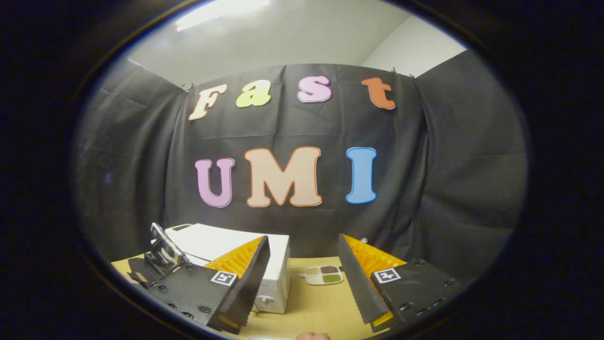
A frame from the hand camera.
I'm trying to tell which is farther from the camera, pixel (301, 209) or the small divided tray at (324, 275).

pixel (301, 209)

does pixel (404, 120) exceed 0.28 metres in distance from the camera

yes

